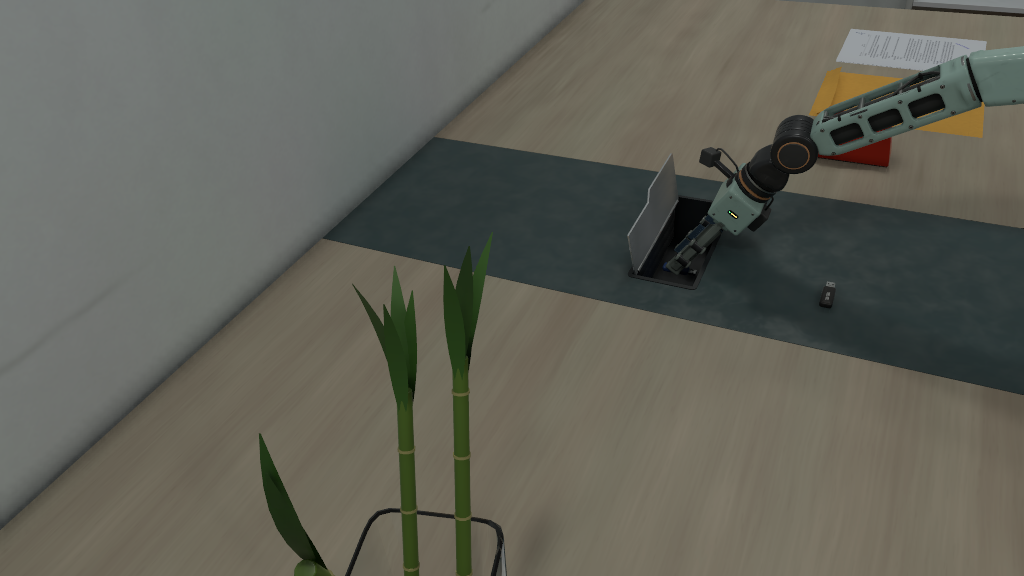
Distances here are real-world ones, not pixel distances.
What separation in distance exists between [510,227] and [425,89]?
1.379 feet

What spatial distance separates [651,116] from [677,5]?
69.0 cm

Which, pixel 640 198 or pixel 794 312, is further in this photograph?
pixel 640 198

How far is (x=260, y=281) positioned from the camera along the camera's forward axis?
4.276 feet

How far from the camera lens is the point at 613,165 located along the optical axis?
154.6 centimetres

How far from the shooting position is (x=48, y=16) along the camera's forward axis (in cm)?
89.1

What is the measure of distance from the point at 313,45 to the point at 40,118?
1.606 feet

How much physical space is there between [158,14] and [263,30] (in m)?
0.193

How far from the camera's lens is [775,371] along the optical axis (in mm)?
1076

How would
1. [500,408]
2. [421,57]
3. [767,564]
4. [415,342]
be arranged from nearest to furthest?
[415,342], [767,564], [500,408], [421,57]

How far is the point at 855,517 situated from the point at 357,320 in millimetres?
729

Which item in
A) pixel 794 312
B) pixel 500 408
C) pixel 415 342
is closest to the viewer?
pixel 415 342

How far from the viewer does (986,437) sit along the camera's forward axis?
0.963 m

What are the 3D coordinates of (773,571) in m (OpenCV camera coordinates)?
(0.273, 0.296, 0.844)

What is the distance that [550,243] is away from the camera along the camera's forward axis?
135.3 cm

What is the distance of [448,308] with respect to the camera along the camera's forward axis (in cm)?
55.9

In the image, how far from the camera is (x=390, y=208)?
148.0cm

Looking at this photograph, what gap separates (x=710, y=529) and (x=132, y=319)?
786 millimetres

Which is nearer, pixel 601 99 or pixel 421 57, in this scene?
pixel 421 57

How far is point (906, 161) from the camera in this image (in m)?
1.479

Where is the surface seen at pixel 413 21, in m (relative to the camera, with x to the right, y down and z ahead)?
(-0.189, -0.511, 1.550)

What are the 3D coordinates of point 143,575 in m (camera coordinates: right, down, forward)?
(-0.409, 0.319, 0.896)

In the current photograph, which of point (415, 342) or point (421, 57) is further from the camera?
point (421, 57)
